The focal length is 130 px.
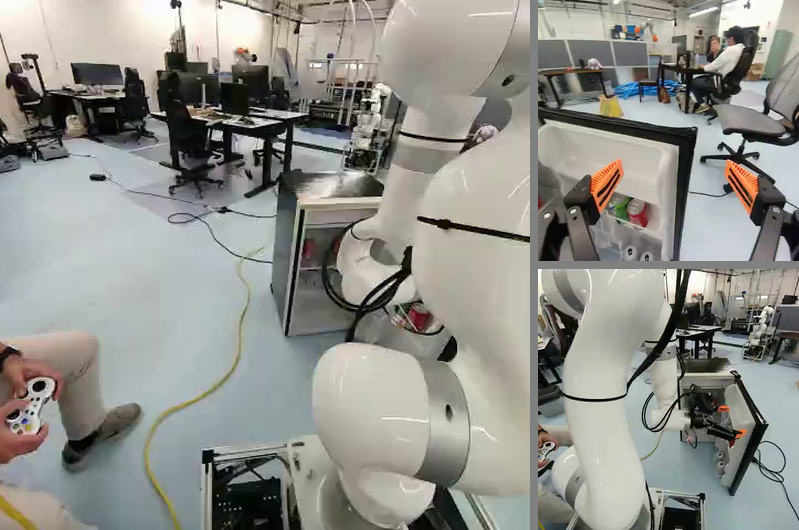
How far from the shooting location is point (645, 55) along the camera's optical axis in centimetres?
356.4

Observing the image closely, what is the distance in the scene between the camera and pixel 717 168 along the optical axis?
1251 mm

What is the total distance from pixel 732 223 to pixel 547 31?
14.783ft

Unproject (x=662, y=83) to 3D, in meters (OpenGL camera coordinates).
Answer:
(-0.134, 1.093, -3.094)

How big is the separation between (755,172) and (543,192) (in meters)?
1.517

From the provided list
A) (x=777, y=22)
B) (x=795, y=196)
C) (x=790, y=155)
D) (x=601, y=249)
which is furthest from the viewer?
(x=777, y=22)

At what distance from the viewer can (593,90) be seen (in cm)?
316.7

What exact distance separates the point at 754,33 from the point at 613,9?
7.039 m

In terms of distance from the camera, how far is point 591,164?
41.0 cm

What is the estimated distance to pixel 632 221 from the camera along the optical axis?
1.314 ft

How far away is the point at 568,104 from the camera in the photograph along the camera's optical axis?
9.388 feet

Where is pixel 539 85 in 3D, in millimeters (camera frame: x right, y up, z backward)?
(-2497, 880, -2608)

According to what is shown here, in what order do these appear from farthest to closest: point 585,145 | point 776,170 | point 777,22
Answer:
point 777,22 > point 776,170 > point 585,145

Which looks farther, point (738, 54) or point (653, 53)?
point (653, 53)

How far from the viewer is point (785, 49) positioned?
15.909 feet

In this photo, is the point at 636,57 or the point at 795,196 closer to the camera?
the point at 795,196

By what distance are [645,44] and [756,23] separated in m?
4.947

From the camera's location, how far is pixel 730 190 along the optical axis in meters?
1.006

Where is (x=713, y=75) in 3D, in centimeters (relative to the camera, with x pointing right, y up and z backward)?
(67.9, 82.3, -194.2)

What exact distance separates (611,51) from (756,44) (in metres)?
2.978

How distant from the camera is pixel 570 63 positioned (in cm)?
285.1

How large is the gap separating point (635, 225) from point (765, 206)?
42.2 cm
